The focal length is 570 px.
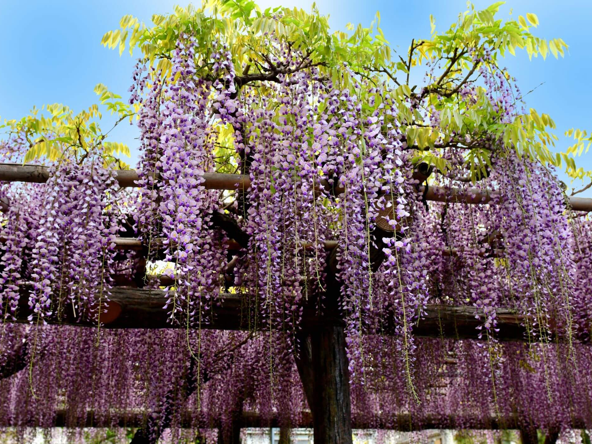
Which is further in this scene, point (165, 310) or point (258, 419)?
point (258, 419)

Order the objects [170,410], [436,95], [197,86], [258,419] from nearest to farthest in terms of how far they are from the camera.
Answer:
[197,86], [436,95], [170,410], [258,419]

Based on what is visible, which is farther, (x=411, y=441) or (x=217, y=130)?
(x=411, y=441)

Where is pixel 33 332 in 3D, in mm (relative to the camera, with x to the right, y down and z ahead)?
(-1780, 752, 3802)

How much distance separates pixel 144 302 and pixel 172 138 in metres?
1.47

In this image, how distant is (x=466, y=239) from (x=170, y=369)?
8.43 ft

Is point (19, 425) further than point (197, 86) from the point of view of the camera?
Yes

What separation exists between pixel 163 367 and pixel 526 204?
305 cm

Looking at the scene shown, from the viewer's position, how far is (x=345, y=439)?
3.54 meters

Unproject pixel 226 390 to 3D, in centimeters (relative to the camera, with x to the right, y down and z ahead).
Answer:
(-68, 165, 552)

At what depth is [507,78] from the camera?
3.48m

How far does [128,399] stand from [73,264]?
274 cm

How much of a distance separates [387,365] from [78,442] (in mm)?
3644

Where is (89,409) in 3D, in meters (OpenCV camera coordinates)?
(-2.04, 1.84, 5.53)

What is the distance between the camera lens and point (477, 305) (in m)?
3.72

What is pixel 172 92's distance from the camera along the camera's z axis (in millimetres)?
2841

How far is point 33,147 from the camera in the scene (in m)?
3.38

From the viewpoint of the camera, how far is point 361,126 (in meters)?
2.86

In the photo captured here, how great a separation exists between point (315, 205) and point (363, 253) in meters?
0.36

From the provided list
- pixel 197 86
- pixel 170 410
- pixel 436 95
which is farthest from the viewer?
pixel 170 410

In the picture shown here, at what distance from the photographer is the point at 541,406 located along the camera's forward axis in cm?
634

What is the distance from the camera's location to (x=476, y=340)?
15.0 feet

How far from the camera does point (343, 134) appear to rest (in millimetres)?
2869
